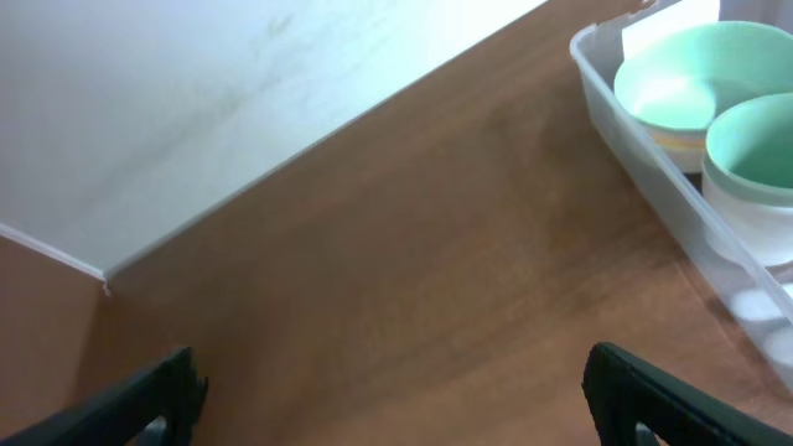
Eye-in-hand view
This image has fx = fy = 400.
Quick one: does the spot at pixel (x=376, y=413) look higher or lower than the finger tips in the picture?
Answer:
lower
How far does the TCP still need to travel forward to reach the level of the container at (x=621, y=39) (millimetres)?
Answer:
approximately 321 millimetres
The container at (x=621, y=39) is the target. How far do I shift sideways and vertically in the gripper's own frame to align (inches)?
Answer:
7.8 inches right / 2.5 inches up
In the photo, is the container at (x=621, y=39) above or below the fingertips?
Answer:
above
